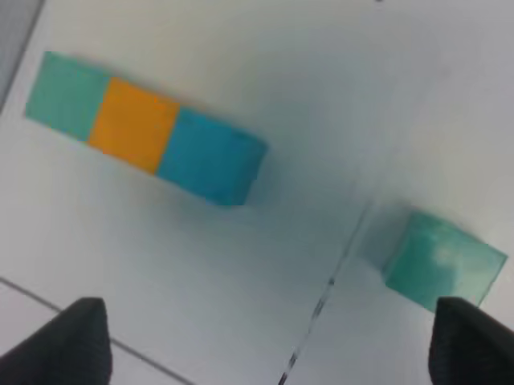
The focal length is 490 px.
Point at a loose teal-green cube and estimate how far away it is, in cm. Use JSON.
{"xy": [442, 261], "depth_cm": 21.3}
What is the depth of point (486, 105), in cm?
24.4
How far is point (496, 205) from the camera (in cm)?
24.5
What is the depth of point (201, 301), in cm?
27.5
